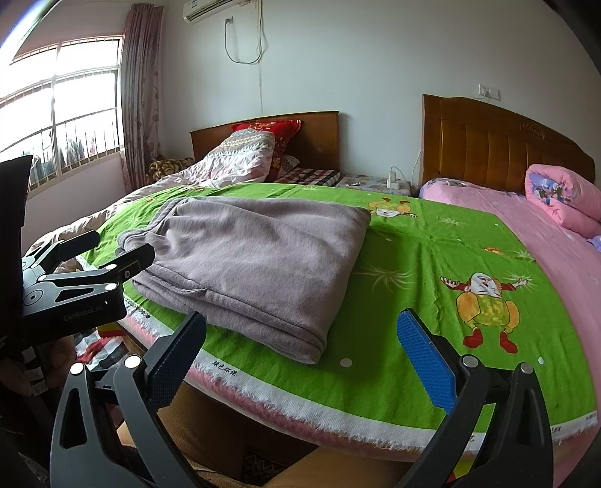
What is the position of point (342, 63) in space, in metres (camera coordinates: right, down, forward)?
(0.300, -1.340, 1.256)

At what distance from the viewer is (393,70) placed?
1152mm

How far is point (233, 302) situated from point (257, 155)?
51.90 inches

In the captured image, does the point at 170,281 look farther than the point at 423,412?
Yes

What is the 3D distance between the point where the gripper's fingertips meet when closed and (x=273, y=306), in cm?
4.7

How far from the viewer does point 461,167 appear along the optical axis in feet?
3.804

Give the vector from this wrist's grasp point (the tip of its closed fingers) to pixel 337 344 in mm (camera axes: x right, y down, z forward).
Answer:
(29, 43, 52)

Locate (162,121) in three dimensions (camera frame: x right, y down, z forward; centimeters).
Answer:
(-156.3, -145.0, 198.1)

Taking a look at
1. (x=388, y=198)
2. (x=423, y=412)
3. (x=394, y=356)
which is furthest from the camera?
(x=388, y=198)

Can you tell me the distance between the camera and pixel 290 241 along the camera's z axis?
0.856 feet

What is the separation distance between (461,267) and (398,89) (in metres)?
1.550

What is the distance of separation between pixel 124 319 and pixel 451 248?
46.6 centimetres

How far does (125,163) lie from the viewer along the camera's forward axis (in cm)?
165.6

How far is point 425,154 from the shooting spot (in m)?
1.283

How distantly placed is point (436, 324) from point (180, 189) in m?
0.766

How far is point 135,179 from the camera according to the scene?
5.835 feet

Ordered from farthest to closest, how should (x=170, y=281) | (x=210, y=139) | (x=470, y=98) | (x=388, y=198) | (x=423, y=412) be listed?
(x=210, y=139) > (x=470, y=98) > (x=388, y=198) > (x=170, y=281) > (x=423, y=412)

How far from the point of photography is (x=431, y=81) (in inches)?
42.85

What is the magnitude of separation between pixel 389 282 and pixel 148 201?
0.706m

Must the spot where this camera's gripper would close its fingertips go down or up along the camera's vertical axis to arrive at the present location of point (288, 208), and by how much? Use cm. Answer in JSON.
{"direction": "up", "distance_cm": 9.7}

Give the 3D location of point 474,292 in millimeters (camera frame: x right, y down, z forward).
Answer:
(209, 52, 217)

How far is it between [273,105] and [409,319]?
1950mm

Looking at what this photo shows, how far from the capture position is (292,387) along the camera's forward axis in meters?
0.148

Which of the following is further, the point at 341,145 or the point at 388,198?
the point at 341,145

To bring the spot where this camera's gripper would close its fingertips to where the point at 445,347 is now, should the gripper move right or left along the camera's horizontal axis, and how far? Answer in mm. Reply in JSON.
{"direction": "right", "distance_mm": 51}

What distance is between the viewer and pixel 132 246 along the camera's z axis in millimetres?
235

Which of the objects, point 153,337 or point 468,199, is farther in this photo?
point 468,199
